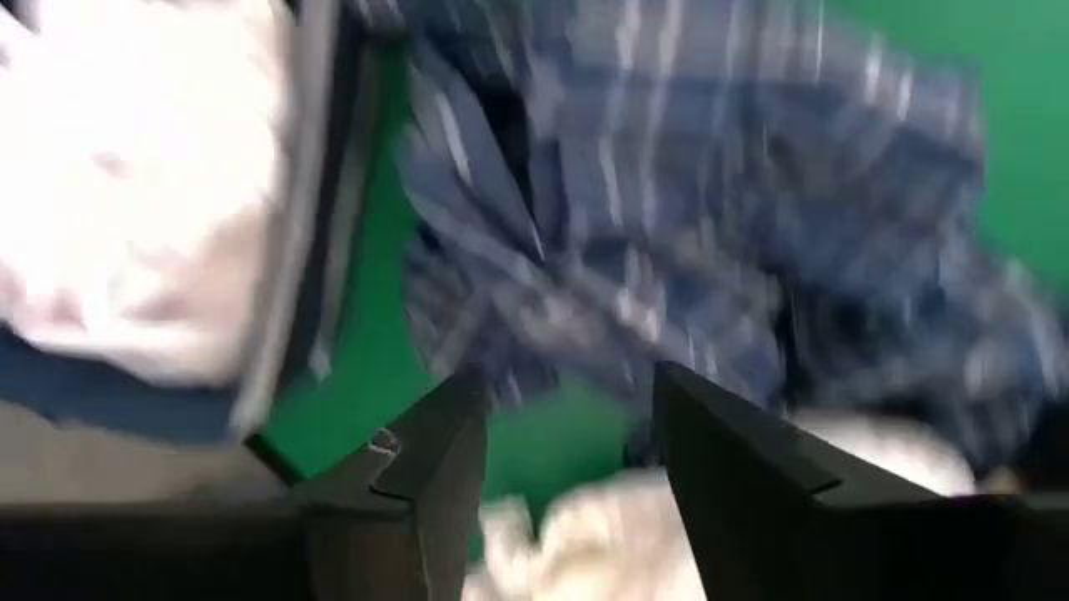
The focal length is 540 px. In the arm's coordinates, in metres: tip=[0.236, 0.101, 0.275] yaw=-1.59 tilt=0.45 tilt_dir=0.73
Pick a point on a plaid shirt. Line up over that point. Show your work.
Plaid shirt: at (702, 186)
Spot straight below the gripper: (663, 322)
Error right in the picture: about 0.019 m
Error up in the picture: about 0.067 m
Picture right, in the arm's axes = (cos(yaw), sin(yaw)) = (cos(-1.59), sin(-1.59)) = (-0.019, -1.000)
Picture up, in the arm's axes = (-sin(yaw), cos(yaw)) = (1.000, -0.019)
Move = error right * picture right + error up * picture up = 0.019 * (-0.019, -1.000) + 0.067 * (1.000, -0.019) = (0.067, -0.020) m
Target = tip + move = (0.236, 0.101) + (0.067, -0.020) = (0.303, 0.081) m
Length of the move = sqrt(0.067^2 + (-0.020)^2) = 0.070 m
Lined up to begin with (within 0.02 m)? 0.070 >= 0.02, so no
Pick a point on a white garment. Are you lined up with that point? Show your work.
White garment: at (585, 535)
Spot straight below the gripper: (663, 322)
Error right in the picture: about -0.048 m
Error up in the picture: about -0.135 m
Picture right, in the arm's axes = (cos(yaw), sin(yaw)) = (cos(-1.59), sin(-1.59)) = (-0.019, -1.000)
Picture up, in the arm's axes = (-sin(yaw), cos(yaw)) = (1.000, -0.019)
Move = error right * picture right + error up * picture up = -0.048 * (-0.019, -1.000) + (-0.135) * (1.000, -0.019) = (-0.134, 0.051) m
Target = tip + move = (0.236, 0.101) + (-0.134, 0.051) = (0.102, 0.152) m
Length of the move = sqrt((-0.134)^2 + 0.051^2) = 0.143 m
Lined up (within 0.02 m)? 0.143 >= 0.02, so no
